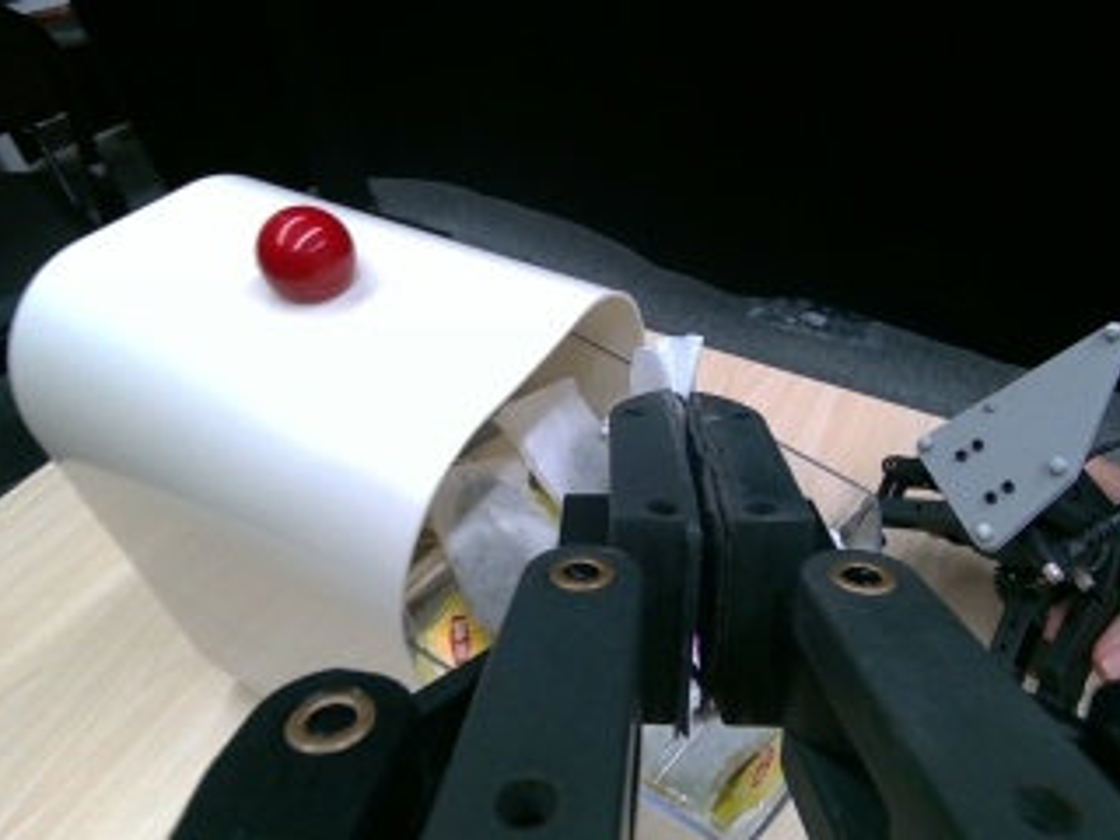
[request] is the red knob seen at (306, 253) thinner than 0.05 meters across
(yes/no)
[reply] yes
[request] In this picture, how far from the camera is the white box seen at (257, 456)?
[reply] 19.2 centimeters
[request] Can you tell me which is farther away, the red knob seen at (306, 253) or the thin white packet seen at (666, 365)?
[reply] the red knob
